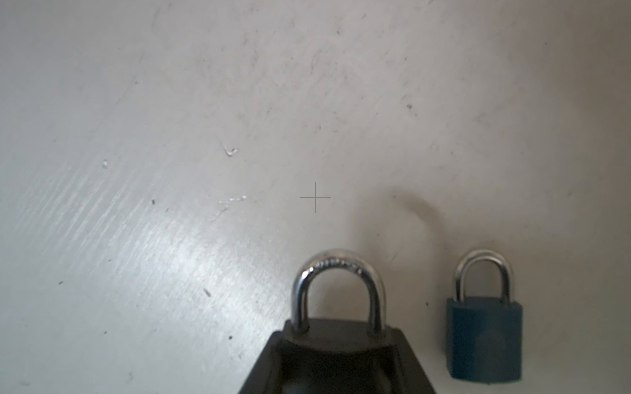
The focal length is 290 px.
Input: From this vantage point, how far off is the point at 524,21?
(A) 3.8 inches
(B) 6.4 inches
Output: (A) 3.8 inches
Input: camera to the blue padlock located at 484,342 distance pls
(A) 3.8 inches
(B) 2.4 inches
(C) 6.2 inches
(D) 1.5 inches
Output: (A) 3.8 inches
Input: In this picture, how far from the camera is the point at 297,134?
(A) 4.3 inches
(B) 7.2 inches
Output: (A) 4.3 inches
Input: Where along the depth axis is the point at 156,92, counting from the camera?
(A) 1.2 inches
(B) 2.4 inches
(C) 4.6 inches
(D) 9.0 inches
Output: (C) 4.6 inches
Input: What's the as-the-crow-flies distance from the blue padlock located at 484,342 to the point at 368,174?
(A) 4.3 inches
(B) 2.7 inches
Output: (B) 2.7 inches
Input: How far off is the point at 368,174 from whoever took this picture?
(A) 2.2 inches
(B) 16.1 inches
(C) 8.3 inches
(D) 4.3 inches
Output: (D) 4.3 inches
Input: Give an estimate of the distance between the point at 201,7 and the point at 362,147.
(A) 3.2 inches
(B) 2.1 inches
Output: (A) 3.2 inches
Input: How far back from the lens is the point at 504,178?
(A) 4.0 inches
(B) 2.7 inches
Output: (A) 4.0 inches
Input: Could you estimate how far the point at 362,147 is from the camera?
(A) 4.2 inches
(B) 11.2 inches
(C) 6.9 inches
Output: (A) 4.2 inches
